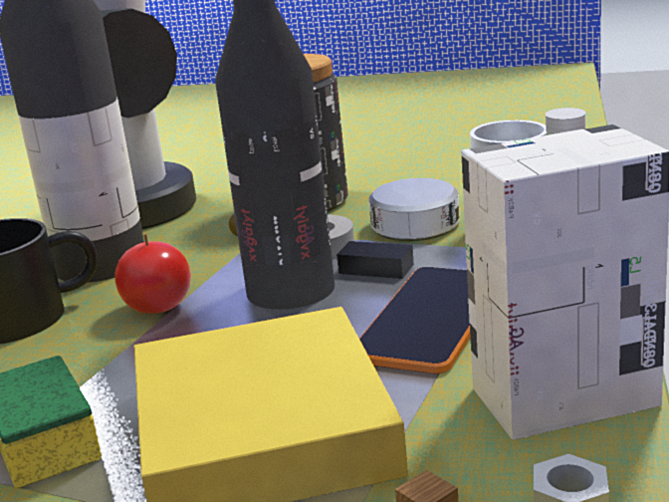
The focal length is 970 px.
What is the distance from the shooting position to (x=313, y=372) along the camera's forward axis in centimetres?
62.0

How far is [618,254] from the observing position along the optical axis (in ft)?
1.858

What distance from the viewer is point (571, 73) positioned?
4.694 ft

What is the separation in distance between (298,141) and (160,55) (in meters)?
0.288

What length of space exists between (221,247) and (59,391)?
1.084 feet

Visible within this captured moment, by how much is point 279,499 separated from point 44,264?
13.51 inches

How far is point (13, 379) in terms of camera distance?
647 mm

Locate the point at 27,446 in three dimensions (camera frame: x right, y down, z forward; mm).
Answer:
(-187, 119, 592)

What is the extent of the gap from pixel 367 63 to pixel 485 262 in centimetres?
100.8

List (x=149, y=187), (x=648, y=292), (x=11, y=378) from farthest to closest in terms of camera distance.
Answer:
1. (x=149, y=187)
2. (x=11, y=378)
3. (x=648, y=292)

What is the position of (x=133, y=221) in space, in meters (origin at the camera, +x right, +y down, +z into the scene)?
(-0.186, -0.027, 0.899)

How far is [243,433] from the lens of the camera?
0.562 metres

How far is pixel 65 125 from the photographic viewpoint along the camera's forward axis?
831 mm

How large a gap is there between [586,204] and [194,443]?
26.1 cm

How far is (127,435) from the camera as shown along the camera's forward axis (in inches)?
25.31

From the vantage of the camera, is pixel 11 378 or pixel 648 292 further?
pixel 11 378

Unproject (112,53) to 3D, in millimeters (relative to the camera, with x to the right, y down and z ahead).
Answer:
(-214, -191, 939)

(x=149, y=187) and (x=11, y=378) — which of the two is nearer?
(x=11, y=378)

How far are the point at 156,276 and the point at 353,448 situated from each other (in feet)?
0.940

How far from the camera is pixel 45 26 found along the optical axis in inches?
31.46

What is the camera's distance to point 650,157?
1.799 feet

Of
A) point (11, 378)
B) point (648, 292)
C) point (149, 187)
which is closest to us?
point (648, 292)

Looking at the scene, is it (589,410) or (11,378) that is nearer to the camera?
(589,410)
